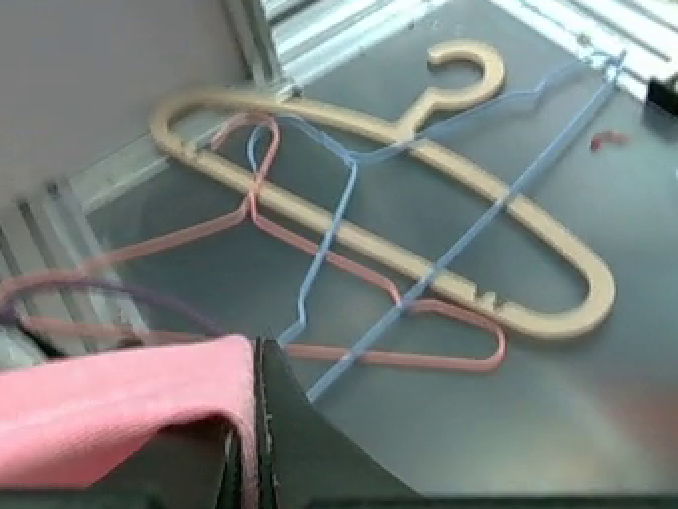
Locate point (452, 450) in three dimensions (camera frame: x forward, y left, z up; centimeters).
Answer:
(47.8, -6.7, -11.9)

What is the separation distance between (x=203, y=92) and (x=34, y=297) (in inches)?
9.46

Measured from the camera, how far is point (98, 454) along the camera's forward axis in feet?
0.371

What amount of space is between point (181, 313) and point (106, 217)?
13.4 centimetres

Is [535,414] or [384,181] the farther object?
[384,181]

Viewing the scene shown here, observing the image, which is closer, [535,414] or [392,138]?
[535,414]

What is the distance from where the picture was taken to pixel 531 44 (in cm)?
67.8

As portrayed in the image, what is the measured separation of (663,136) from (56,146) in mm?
490

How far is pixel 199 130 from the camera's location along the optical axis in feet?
2.242

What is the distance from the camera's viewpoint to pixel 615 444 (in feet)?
1.526

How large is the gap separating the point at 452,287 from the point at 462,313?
0.064ft

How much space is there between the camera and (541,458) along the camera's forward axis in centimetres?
46.7

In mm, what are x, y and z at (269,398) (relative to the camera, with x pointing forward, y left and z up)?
(113, 10, -21)

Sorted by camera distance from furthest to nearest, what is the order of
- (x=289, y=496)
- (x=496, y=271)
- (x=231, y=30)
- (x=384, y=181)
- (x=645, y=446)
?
(x=231, y=30)
(x=384, y=181)
(x=496, y=271)
(x=645, y=446)
(x=289, y=496)

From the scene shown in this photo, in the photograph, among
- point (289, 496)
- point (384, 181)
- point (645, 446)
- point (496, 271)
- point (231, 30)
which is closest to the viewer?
point (289, 496)

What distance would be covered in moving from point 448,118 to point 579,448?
0.290 metres

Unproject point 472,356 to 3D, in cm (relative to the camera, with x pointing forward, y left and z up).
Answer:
(51.2, -8.5, -6.6)

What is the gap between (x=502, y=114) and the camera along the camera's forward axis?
63.5 cm

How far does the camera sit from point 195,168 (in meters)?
0.654

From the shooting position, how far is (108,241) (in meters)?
0.629

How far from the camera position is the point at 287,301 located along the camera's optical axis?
0.561 m
